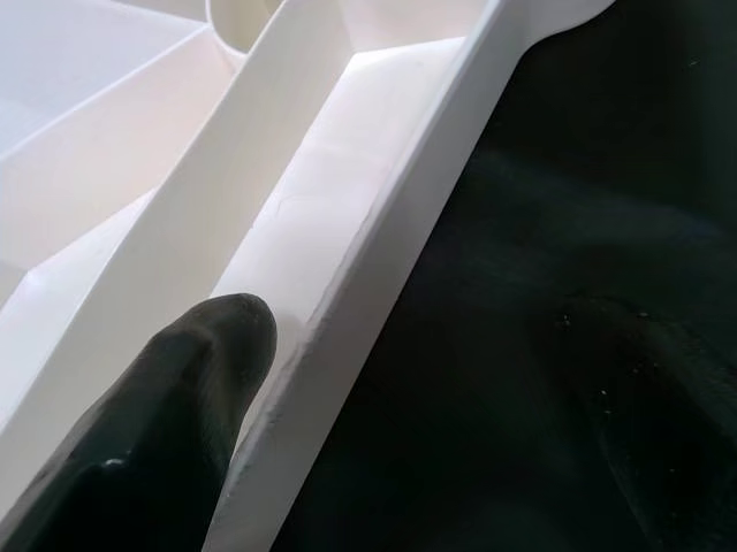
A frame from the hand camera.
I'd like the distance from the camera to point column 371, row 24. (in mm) 159
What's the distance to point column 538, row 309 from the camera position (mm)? 112
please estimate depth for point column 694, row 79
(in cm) 12.0
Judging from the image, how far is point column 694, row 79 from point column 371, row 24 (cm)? 9.9
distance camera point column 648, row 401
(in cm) 6.8
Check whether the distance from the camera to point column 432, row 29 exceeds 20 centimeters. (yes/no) no
